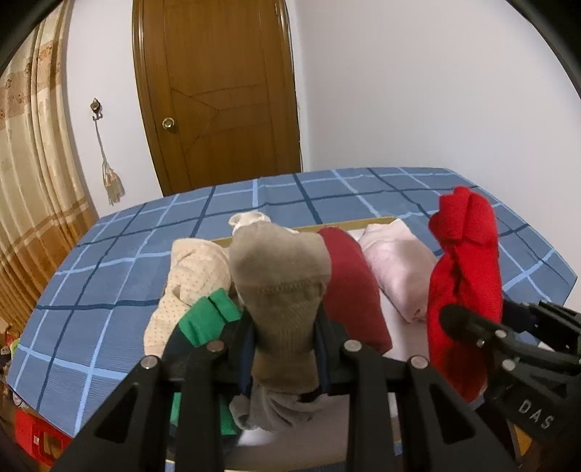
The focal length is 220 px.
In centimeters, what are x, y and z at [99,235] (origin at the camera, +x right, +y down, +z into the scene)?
(-46.2, -3.3, 41.5)

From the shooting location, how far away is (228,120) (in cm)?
106.9

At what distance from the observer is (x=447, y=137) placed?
1.713 ft

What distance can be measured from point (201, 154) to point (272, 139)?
1.444 ft

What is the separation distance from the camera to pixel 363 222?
11.71 inches

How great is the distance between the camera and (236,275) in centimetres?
8.9

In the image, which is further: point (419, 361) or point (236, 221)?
point (236, 221)

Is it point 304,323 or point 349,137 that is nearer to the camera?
point 304,323

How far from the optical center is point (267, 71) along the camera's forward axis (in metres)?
0.988

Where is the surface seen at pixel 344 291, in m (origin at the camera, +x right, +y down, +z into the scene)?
(0.048, 0.034, 0.170)

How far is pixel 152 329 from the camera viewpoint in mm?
154

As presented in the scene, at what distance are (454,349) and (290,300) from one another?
10.8cm

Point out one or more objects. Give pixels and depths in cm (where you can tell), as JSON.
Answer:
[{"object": "tassel", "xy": [113, 182], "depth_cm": 89.6}, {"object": "grey-beige folded garment", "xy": [281, 283], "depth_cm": 8.8}, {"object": "wooden door", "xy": [218, 94], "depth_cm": 95.8}, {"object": "striped curtain", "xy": [40, 174]}, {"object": "shallow open drawer", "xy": [363, 222], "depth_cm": 29.7}]

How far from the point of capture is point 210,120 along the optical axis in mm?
1024

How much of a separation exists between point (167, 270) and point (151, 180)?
1.017 meters

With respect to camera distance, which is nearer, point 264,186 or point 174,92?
point 264,186

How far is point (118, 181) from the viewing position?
0.921 meters

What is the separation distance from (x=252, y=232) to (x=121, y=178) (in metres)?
1.262
